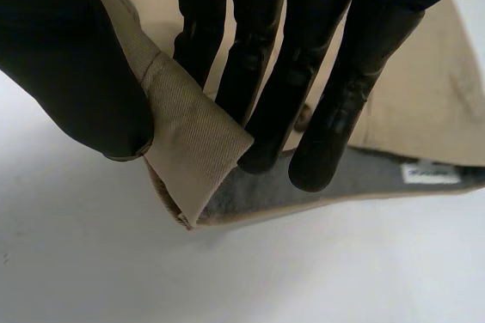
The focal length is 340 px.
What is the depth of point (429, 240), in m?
0.28
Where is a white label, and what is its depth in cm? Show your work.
Pixel: (429, 173)
Edge pixels: (431, 161), (431, 184)
Apparent size = 184 - 161 = 23 px
Physical size ~ 2.0 cm
Distance from the camera = focal length * physical size / apparent size = 340 * 2.0 / 23 = 29.6 cm
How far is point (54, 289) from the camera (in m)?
0.17
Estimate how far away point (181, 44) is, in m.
0.14
